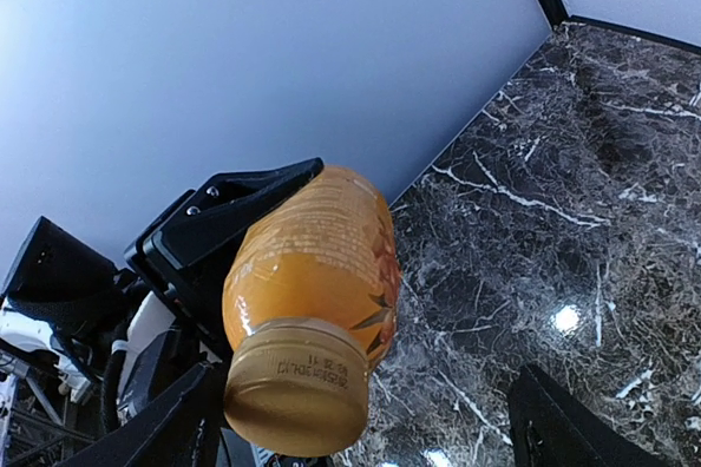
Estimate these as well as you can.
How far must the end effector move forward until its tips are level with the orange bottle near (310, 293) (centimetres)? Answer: 2.9cm
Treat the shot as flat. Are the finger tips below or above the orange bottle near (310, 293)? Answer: below
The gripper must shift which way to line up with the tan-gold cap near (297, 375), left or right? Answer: left
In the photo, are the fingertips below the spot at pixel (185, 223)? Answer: yep
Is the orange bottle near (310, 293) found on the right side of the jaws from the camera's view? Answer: nope
